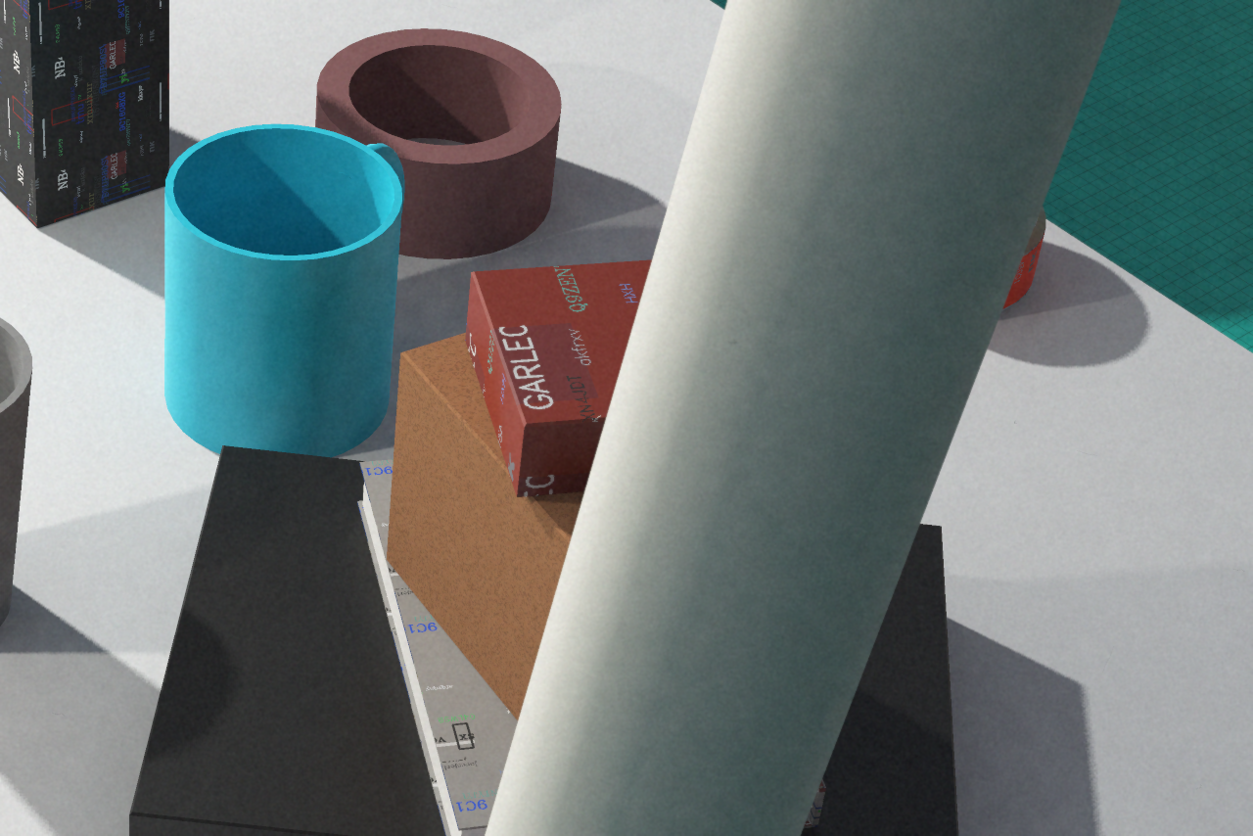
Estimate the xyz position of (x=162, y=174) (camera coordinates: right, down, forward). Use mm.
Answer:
(-195, -102, 1185)

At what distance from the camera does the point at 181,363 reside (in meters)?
1.049

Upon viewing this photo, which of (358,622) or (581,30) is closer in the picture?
(358,622)

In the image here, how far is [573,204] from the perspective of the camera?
1.211 m

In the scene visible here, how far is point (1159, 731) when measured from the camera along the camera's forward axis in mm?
999

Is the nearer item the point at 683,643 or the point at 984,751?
the point at 683,643

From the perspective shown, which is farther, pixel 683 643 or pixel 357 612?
pixel 357 612

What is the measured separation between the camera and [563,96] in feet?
4.185

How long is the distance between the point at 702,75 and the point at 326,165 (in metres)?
0.281

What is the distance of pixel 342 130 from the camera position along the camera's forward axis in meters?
1.151

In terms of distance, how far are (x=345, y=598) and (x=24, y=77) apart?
11.55 inches

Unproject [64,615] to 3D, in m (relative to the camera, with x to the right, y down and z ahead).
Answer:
(-0.197, 0.069, 0.987)

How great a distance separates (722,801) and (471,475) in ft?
1.065

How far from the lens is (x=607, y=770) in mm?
553

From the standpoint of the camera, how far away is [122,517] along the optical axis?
3.375ft

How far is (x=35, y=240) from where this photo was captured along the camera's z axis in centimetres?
115.2

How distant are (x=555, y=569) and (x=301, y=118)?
1.505 feet
